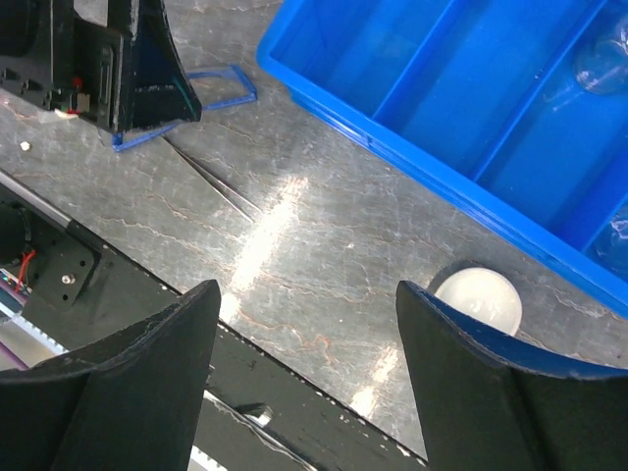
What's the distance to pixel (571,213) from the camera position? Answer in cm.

From the lens, pixel (571,213) is about 29.8 centimeters away.

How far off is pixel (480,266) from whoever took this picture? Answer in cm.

Pixel (480,266) has a depth from the camera of 31.7 centimeters.

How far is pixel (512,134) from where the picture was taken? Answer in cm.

The camera sees pixel (512,134) at a depth of 30.6 centimeters.

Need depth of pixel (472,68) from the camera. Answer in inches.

Pixel (472,68) has a depth from the camera of 12.3 inches.

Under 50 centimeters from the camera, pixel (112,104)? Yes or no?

yes

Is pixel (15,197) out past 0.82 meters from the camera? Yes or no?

no

